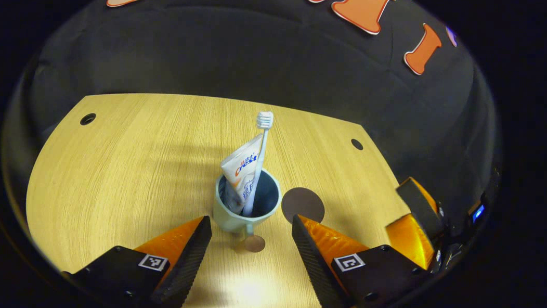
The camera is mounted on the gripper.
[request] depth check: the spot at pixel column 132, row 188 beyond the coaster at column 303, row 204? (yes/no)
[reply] no
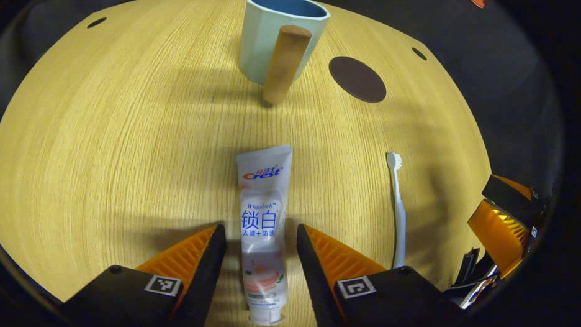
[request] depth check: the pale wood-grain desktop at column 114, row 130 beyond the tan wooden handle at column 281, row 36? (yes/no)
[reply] yes
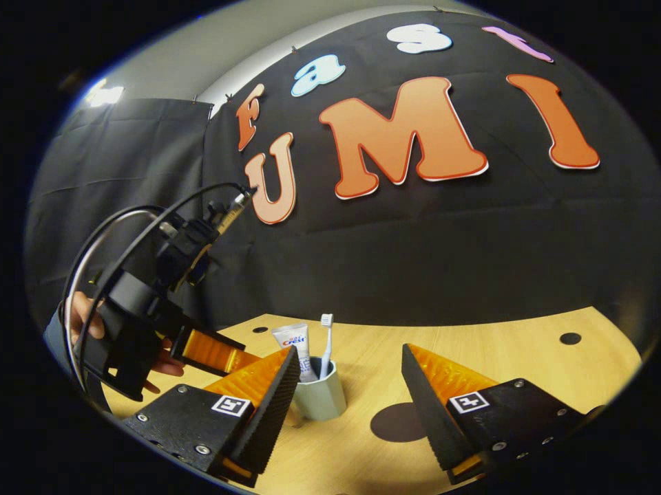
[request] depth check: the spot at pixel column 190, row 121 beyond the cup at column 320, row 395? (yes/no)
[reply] yes
